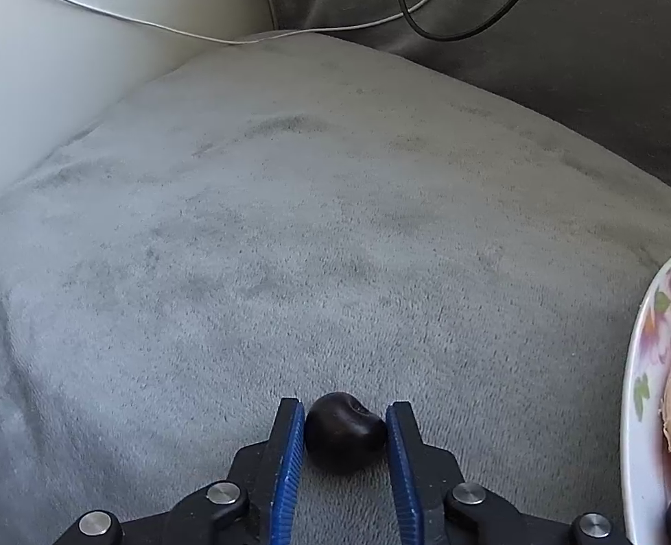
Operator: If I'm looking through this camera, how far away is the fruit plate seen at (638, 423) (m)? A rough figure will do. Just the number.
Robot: 0.09
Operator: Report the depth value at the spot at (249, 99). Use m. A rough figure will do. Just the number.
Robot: 0.26
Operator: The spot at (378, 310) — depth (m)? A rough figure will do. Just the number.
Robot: 0.15
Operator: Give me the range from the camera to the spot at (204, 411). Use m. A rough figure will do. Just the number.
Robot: 0.13
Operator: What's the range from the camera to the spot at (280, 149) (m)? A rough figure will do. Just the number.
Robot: 0.22
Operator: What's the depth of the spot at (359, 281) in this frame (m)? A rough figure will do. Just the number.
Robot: 0.16
